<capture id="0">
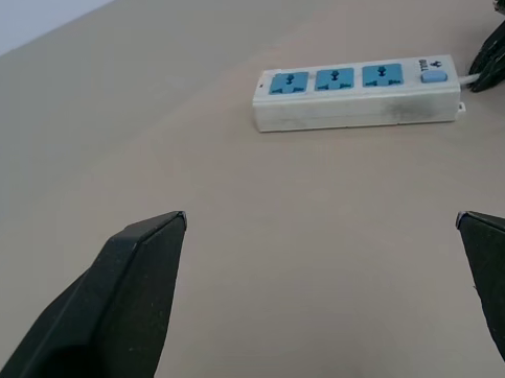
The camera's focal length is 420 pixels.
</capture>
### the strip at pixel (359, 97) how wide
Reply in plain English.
Looks like 5.9 cm.

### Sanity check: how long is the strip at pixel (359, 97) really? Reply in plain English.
That's around 17.0 cm.

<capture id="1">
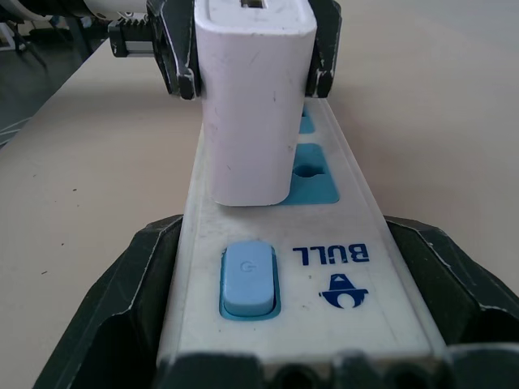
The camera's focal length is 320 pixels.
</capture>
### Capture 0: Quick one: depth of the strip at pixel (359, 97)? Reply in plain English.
Approximately 34.1 cm.

